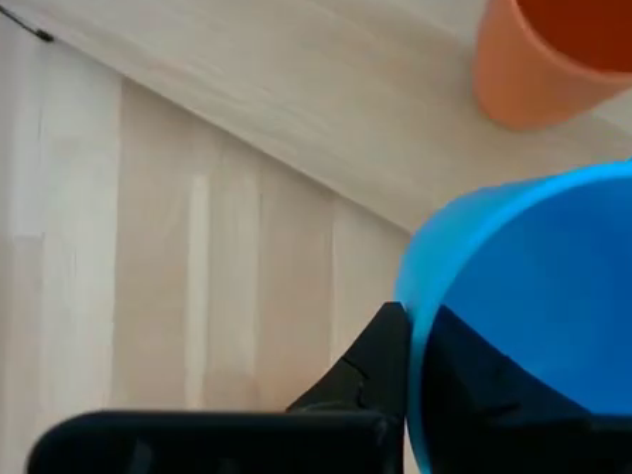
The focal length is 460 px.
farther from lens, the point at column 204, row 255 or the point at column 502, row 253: The point at column 204, row 255
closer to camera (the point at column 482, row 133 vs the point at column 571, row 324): The point at column 571, row 324
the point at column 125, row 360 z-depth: 12.3 inches
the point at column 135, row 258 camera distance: 12.4 inches
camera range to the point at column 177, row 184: 12.4 inches
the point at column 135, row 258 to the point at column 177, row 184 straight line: 2.2 inches
